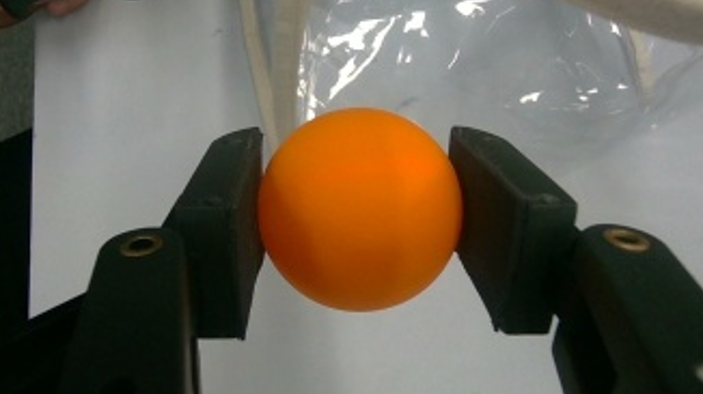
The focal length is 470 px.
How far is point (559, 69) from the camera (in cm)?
29.8
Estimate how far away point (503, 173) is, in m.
0.083
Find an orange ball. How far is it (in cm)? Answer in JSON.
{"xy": [359, 207], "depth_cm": 8.8}
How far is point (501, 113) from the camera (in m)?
0.293
